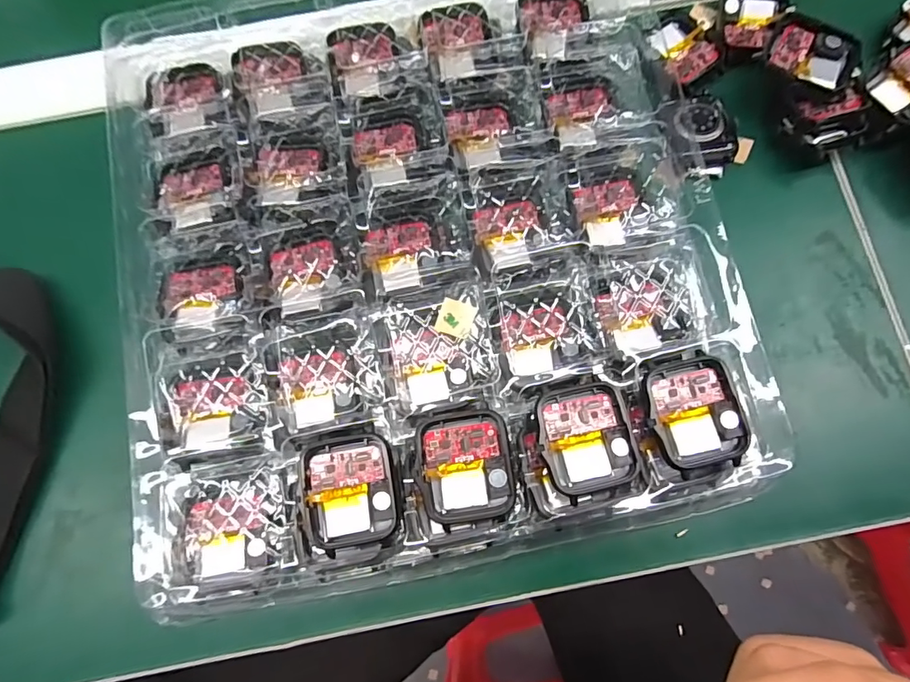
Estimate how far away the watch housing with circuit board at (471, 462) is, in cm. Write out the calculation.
Edge pixels: (464, 413), (463, 525)
Real span ≈ 4.5 cm
Apparent span = √((464 - 463)² + (525 - 413)²) = 112 px
Focal length ≈ 480 px
Distance = focal length × real span / apparent span = 480 × 4.5 / 112 = 19.3 cm
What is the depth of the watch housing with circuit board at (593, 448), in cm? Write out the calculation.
Edge pixels: (571, 389), (599, 493)
Real span ≈ 4.4 cm
Apparent span = √((599 - 571)² + (493 - 389)²) = 108 px
Distance = focal length × real span / apparent span = 480 × 4.4 / 108 = 19.6 cm
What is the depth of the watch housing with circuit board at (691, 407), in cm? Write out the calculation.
Edge pixels: (678, 361), (711, 467)
Real span ≈ 4.5 cm
Apparent span = √((711 - 678)² + (467 - 361)²) = 111 px
Distance = focal length × real span / apparent span = 480 × 4.5 / 111 = 19.5 cm
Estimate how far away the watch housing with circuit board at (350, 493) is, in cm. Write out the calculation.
Edge pixels: (350, 439), (349, 547)
Real span ≈ 4.4 cm
Apparent span = √((350 - 349)² + (547 - 439)²) = 108 px
Distance = focal length × real span / apparent span = 480 × 4.4 / 108 = 19.6 cm
